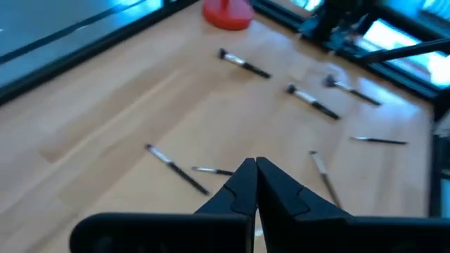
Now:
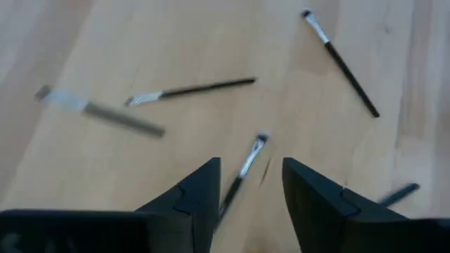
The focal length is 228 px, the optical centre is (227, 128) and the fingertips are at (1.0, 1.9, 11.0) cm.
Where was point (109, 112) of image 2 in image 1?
[182, 169]
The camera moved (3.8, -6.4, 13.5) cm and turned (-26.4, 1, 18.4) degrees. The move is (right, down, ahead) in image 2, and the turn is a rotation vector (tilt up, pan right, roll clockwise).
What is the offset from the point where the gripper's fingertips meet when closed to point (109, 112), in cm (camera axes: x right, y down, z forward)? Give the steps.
In image 1: (182, 169)
Lens distortion: small
With the camera's turn undone = (182, 169) rotated by (26.4, -1, -18.4) degrees = (176, 77)
Parallax in x = 176 − 109 = 67 px
Pixels from centre = 176 − 227 = -51 px
Depth = (focal length × move right − pixels from centre × move ahead) / parallax = (228 × 3.8 − (-51) × 13.5) / 67 = (866.4 − (-688.5)) / 67 = 1554.9 / 67 = 23.2 cm
Right of the camera = (x − centre x) × depth / focal length = (109 − 227) × 23.2 / 228 = -12.0 cm
Down from the camera = (y − centre y) × depth / focal length = (112 − 128) × 23.2 / 228 = -1.6 cm
From the fingertips = (right, down, depth) − fingertips = (-12.0, -1.6, 23.2) − (1.0, 1.9, 11.0) = (-13.0, -3.5, 12.2) cm
Between the fingers? no
